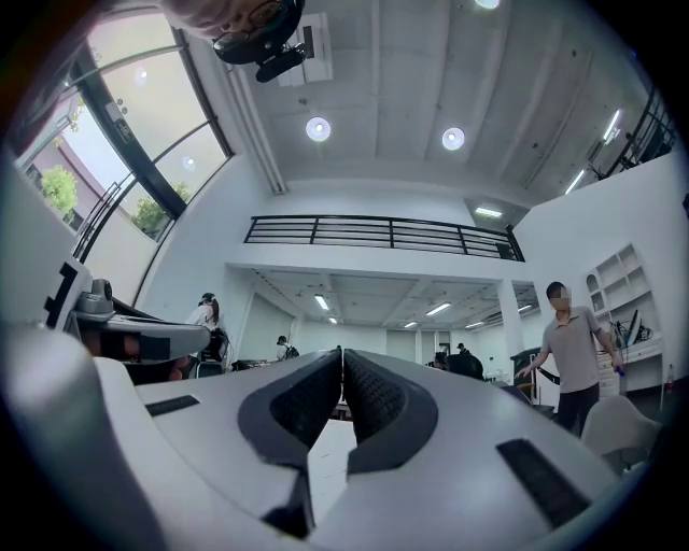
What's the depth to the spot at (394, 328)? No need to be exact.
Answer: 6.5 m
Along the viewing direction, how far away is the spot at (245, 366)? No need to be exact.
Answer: 2.7 m
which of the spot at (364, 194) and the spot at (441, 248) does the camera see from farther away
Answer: the spot at (364, 194)
